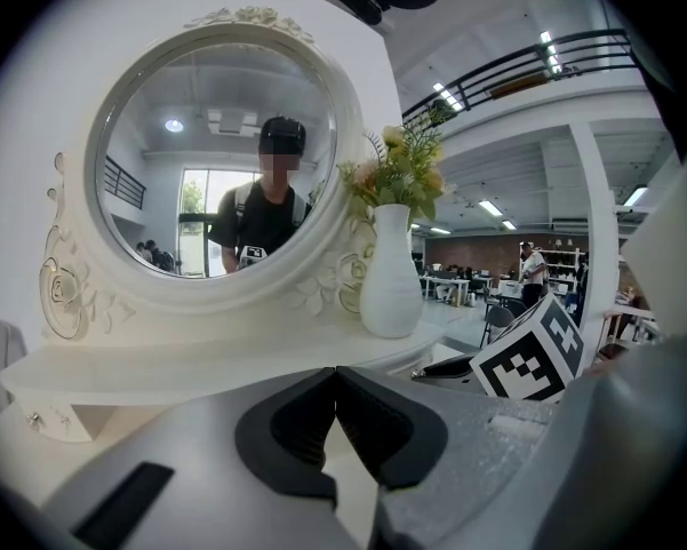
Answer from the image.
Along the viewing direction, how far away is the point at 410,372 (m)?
0.22 m

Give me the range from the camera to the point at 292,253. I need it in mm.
246 mm

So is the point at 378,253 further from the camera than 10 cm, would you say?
yes

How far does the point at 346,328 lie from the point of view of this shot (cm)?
28 cm

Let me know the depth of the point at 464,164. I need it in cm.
199 cm

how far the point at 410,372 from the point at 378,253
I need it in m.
0.18 m

